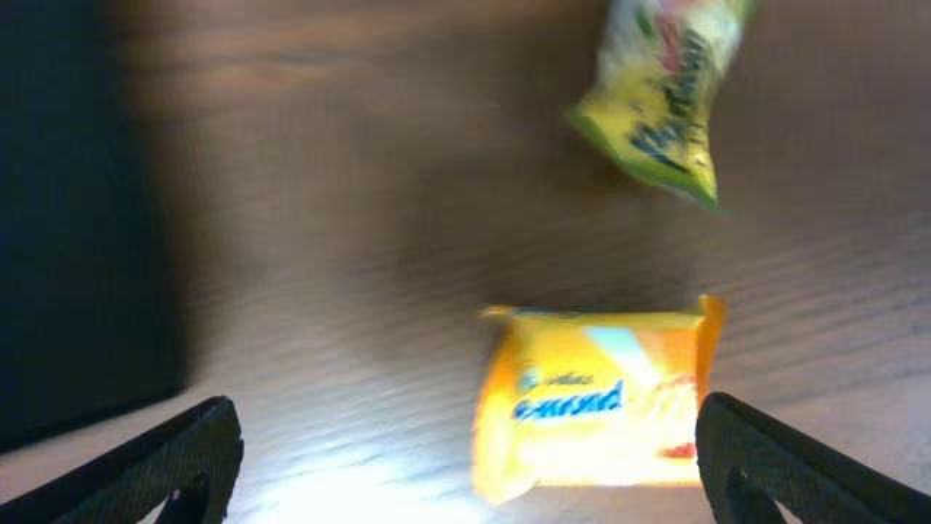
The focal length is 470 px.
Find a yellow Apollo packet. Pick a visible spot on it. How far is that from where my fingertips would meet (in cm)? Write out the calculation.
Where the fingertips would meet: pixel (460, 433), depth ≈ 9.5 cm
Yellow Apollo packet: pixel (597, 387), depth ≈ 14.3 cm
Ahead = object depth - fingertip depth = 14.3 - 9.5 = 4.8 cm
Right of the fingertips ≈ 4.1 cm
Down from the fingertips ≈ 0.4 cm
Total distance = sqrt(ahead^2 + right^2 + down^2) = sqrt(4.8^2 + 4.1^2 + 0.4^2) = 6.3 cm
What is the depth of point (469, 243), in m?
0.17
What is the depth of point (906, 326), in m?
0.17
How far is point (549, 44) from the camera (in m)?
0.18
